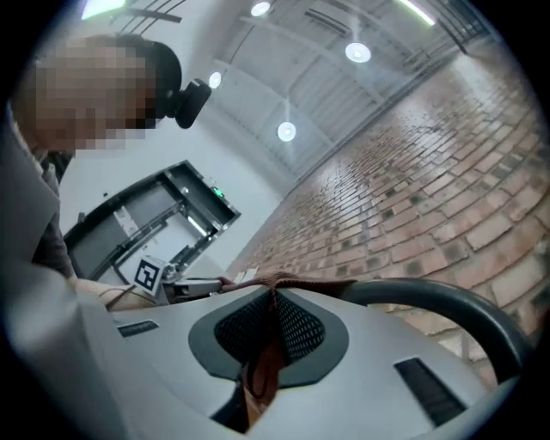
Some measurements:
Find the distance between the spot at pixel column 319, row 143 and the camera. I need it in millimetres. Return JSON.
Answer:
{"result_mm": 3575}
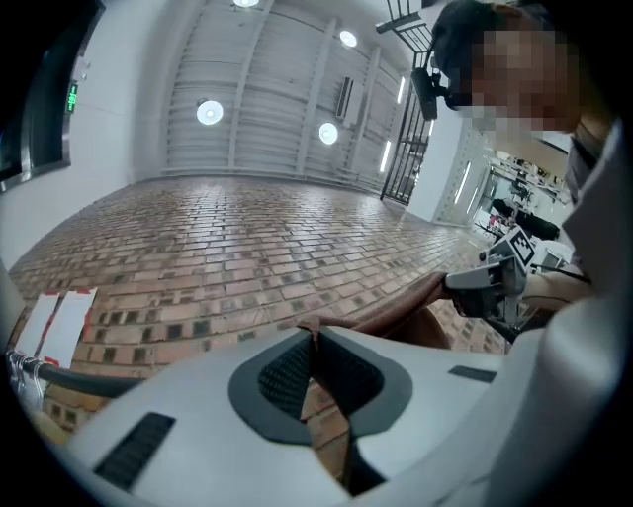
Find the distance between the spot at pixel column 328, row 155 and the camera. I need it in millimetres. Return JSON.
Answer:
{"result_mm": 4374}
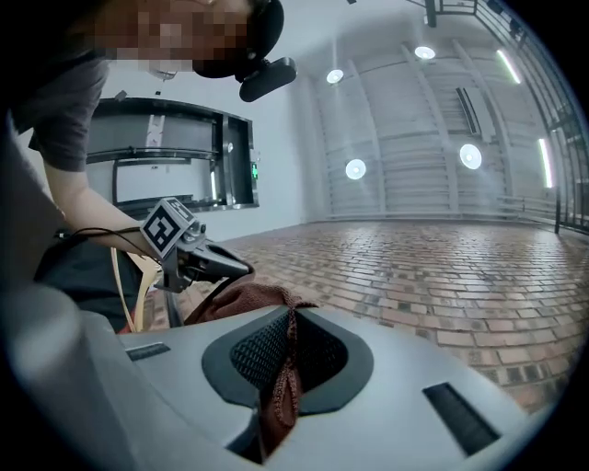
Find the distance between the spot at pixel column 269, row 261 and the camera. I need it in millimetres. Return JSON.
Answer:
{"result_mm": 1017}
